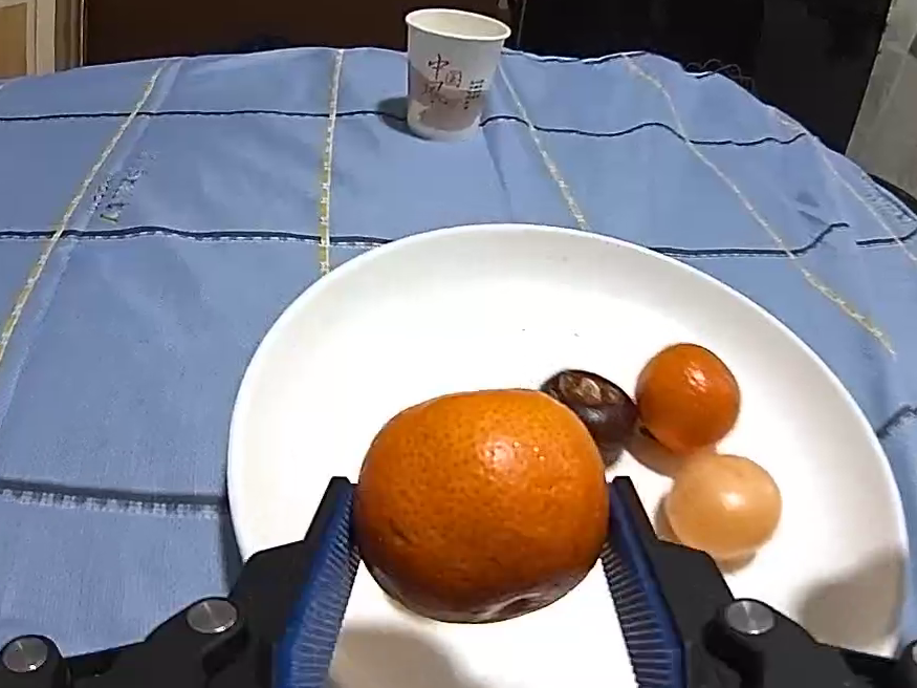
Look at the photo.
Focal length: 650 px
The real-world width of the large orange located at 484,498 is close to 1.7 inches.
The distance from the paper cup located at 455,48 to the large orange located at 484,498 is 14.3 inches.
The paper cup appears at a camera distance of 15.5 inches.
